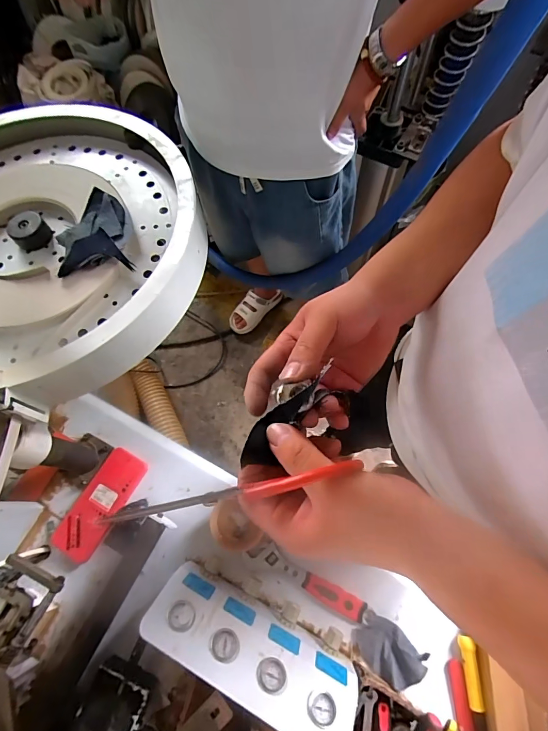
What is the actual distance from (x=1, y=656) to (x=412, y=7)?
1.149 meters

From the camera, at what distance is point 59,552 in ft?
2.594

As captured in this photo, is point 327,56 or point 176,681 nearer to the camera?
point 327,56

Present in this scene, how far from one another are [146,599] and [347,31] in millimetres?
1107

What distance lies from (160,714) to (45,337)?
28.64 inches

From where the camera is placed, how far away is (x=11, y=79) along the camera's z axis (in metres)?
1.714

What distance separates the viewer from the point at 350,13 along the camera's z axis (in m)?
0.558

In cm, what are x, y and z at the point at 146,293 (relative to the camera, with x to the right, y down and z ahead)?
(-20.5, -11.5, 58.1)

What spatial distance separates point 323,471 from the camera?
22.6cm

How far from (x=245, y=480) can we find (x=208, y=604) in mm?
512

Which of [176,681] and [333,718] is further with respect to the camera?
[176,681]

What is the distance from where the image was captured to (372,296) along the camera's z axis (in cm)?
30.1

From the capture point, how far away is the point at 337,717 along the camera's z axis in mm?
565

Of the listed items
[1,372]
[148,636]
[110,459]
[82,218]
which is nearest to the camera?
[1,372]

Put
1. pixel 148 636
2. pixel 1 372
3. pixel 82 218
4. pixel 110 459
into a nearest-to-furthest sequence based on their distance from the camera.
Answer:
pixel 1 372 < pixel 148 636 < pixel 82 218 < pixel 110 459

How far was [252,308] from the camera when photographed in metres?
1.492

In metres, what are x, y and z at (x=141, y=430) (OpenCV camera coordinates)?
(-0.328, 0.160, 0.896)

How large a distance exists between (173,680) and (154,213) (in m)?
0.897

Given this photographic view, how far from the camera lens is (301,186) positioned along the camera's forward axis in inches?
28.00

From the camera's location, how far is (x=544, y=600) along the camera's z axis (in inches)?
9.13

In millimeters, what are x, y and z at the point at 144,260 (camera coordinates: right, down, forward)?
(-237, -191, 663)

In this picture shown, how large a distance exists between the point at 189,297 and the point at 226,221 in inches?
16.09

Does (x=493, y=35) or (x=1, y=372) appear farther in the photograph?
(x=1, y=372)
